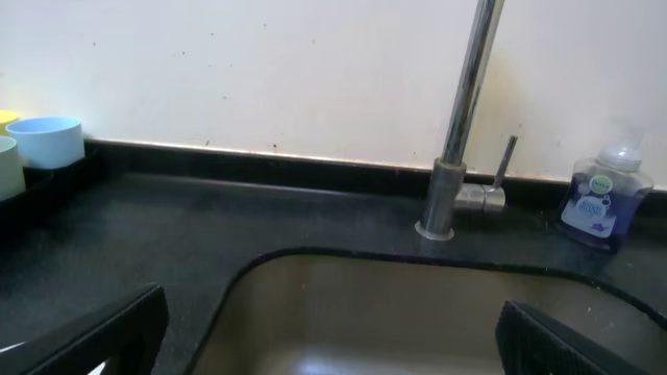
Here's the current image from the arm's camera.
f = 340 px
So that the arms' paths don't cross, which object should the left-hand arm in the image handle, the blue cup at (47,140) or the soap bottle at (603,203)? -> the blue cup
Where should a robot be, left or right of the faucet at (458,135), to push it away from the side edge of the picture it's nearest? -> right
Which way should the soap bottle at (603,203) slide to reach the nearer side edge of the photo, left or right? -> right
